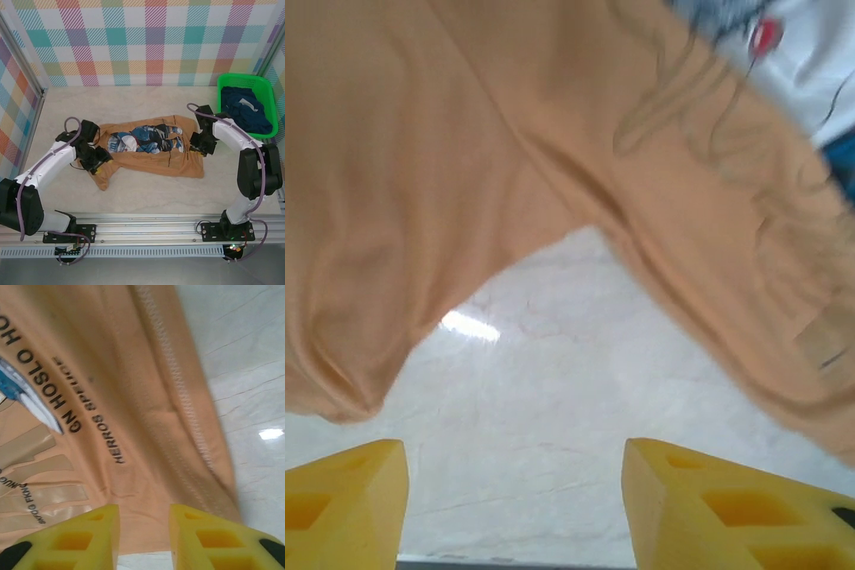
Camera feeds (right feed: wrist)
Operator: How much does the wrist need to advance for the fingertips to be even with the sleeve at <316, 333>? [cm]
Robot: 6.7 cm.
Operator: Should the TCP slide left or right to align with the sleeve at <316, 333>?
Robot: Confirmed: left.
